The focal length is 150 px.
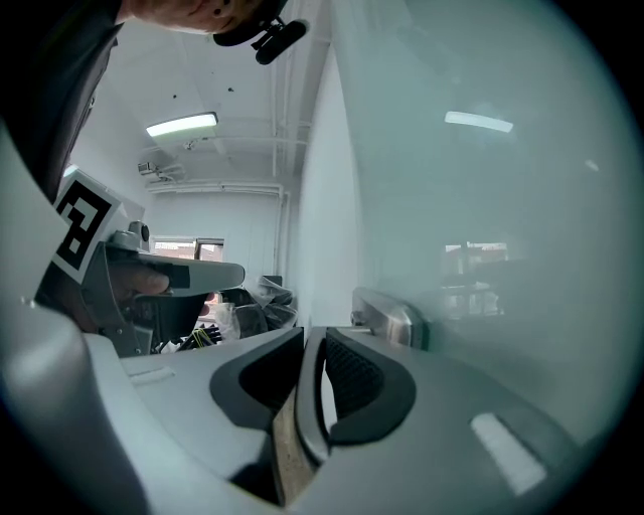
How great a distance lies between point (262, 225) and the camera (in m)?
3.158

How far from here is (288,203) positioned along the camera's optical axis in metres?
3.255

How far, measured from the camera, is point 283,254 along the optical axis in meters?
3.166

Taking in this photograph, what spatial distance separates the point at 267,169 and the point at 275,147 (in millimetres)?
745

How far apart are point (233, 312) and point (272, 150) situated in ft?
10.600

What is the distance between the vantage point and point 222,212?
118.85 inches

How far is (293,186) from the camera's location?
3327mm

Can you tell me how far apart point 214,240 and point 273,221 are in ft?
4.517

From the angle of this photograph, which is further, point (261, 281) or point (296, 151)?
point (296, 151)

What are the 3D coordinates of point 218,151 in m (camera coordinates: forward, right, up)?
(2.509, -2.116, 2.216)

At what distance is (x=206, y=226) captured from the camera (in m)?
2.942

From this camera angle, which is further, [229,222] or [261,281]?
[229,222]

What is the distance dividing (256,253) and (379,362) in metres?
3.307

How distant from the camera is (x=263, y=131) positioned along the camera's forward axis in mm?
2293

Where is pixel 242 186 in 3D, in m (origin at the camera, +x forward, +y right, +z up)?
(2.868, -1.626, 1.469)

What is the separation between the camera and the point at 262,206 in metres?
3.189

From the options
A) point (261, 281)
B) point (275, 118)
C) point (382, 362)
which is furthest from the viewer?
point (275, 118)
